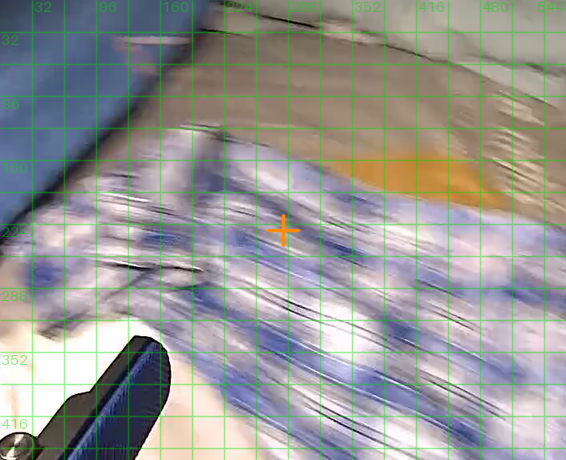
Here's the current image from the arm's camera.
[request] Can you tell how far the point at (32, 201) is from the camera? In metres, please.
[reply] The point at (32, 201) sits about 0.346 meters away.
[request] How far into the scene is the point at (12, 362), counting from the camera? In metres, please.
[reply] Roughly 0.249 meters from the viewpoint.
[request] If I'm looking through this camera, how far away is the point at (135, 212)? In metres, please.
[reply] 0.299 meters.
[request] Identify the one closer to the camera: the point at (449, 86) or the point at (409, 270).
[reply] The point at (409, 270) is closer.
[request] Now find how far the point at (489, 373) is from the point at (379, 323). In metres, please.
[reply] That's roughly 0.061 meters.
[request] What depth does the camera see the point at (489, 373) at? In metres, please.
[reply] I'd estimate 0.217 meters.
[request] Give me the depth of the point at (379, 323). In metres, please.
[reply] Maybe 0.247 meters.
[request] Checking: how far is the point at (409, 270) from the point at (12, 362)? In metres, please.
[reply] The distance is about 0.235 meters.
